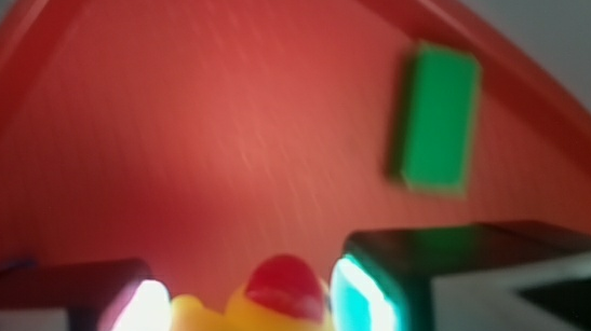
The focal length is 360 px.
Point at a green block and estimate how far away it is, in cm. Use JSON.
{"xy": [437, 129], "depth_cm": 14.5}
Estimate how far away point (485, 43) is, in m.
0.15
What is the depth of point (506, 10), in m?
0.17
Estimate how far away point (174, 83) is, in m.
0.14
